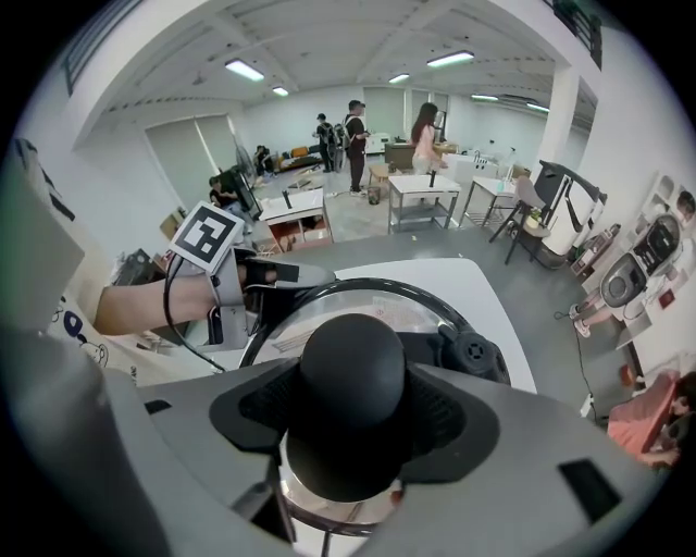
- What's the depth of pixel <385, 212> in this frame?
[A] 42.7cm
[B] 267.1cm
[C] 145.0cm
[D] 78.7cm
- B
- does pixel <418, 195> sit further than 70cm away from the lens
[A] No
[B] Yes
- B
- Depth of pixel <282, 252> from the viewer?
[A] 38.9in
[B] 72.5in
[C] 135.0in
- B
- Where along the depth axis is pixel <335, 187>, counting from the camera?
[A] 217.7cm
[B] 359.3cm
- B
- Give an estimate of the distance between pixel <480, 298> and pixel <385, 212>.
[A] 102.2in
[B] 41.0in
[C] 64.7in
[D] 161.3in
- A
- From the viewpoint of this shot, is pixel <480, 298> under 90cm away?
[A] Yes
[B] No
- A
